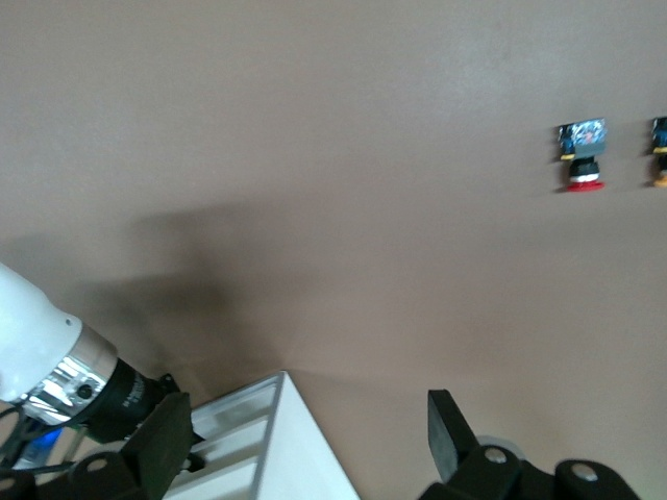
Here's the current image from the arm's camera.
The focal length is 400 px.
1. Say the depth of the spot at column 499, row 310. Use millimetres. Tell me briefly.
I'd say 523 millimeters.
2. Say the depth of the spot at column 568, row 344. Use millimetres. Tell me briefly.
I'd say 535 millimeters.
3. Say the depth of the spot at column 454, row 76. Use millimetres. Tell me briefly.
I'd say 445 millimeters.
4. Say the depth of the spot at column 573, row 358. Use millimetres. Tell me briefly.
I'd say 541 millimeters.
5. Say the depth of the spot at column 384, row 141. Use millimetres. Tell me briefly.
I'd say 467 millimeters.
